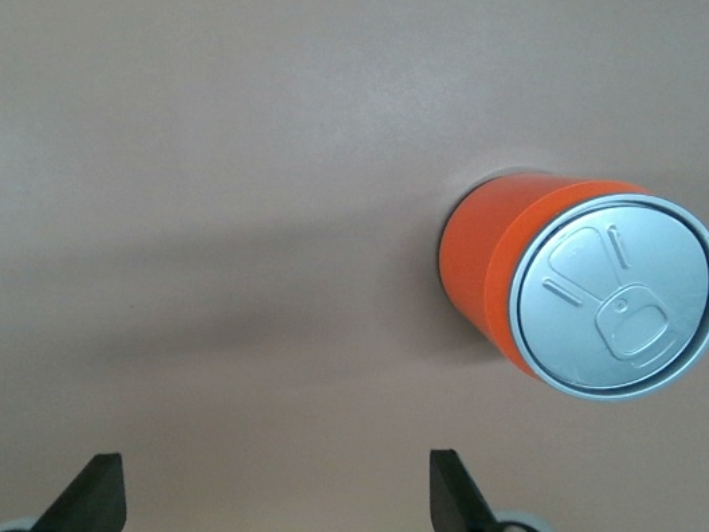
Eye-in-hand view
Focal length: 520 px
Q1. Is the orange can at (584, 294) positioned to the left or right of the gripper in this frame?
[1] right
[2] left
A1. 1

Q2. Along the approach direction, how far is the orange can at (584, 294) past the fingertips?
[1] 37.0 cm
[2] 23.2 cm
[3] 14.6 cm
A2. 2

